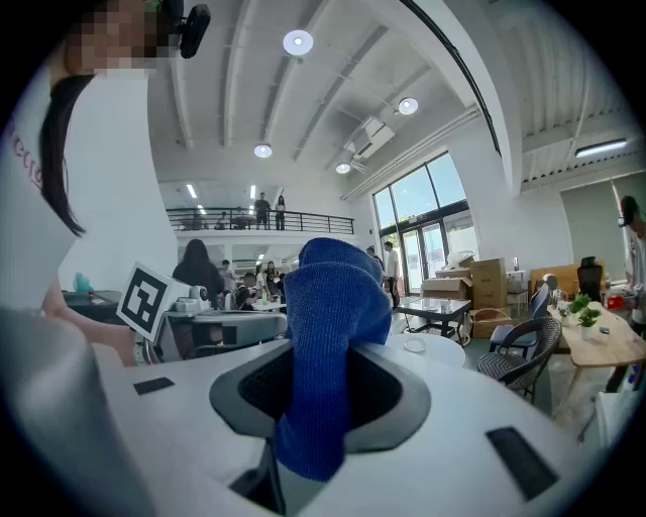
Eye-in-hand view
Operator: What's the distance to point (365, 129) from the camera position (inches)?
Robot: That's 138.1 in.
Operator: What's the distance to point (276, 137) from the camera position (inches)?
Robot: That's 177.8 in.
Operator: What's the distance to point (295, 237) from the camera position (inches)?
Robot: That's 209.9 in.
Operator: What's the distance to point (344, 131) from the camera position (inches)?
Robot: That's 172.8 in.
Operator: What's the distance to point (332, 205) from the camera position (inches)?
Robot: That's 258.4 in.
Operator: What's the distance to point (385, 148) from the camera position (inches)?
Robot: That's 181.6 in.
